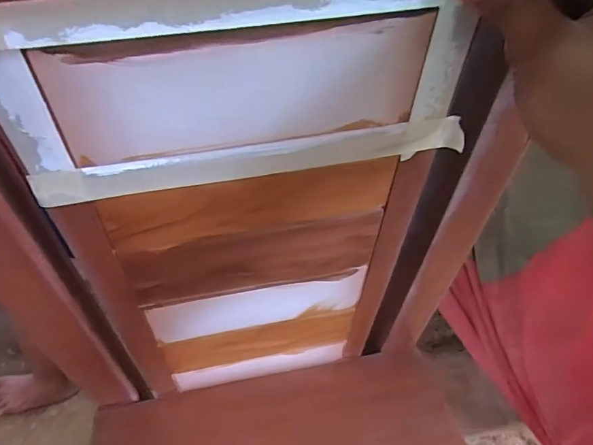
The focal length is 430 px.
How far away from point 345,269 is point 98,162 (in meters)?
0.230

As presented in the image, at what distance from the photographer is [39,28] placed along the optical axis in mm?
177

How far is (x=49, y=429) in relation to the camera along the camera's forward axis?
0.974 m

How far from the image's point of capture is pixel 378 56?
0.770 ft

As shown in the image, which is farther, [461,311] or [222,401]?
[461,311]

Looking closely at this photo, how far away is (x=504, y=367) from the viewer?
0.924 m

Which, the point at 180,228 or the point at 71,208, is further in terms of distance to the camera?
the point at 180,228

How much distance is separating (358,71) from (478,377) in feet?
3.127

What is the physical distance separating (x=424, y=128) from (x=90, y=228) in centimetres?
22.9

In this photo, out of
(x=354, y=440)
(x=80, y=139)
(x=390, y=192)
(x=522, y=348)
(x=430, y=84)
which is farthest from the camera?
(x=522, y=348)

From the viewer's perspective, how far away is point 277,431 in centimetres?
53.4

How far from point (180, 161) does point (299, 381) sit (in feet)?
1.295

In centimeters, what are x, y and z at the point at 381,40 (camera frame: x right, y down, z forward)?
(4.4, -9.6, 22.9)

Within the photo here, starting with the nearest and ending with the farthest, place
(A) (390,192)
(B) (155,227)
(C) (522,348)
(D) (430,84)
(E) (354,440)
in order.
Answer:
(D) (430,84)
(B) (155,227)
(A) (390,192)
(E) (354,440)
(C) (522,348)

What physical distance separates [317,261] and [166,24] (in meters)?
0.237

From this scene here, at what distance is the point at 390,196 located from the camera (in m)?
0.330

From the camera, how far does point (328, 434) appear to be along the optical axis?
0.525m

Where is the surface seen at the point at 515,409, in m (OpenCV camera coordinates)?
(0.454, 0.389, 0.925)

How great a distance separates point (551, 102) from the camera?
194 millimetres

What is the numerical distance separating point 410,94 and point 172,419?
46.5 centimetres

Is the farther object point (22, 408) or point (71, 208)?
point (22, 408)

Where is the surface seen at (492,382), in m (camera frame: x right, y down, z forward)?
(0.426, 0.350, 0.971)

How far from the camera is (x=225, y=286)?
37.1 cm
